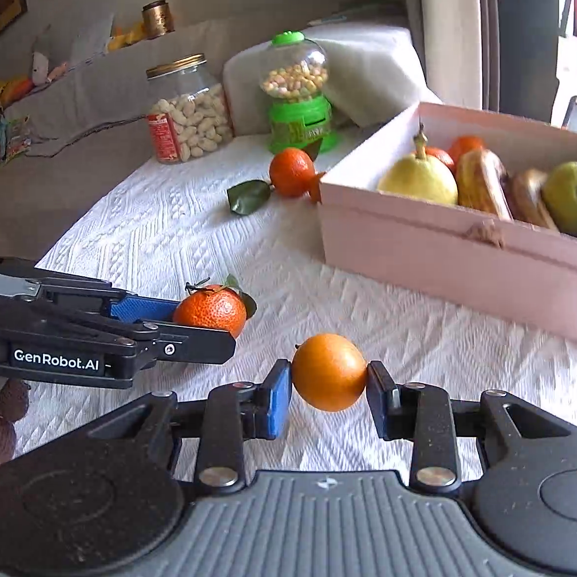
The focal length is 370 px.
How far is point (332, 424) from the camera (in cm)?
17.3
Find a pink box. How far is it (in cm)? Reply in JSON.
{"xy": [471, 265], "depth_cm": 19.6}
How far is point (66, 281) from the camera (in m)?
0.17
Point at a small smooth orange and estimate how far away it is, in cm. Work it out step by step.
Location: (329, 372)
Endpoints: (329, 332), (329, 412)
Apparent size = 412 − 332 = 80 px
True size ≈ 2.9 cm
Depth = focal length × true size / apparent size = 370 × 2.9 / 80 = 13.4 cm
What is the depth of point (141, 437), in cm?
6.4
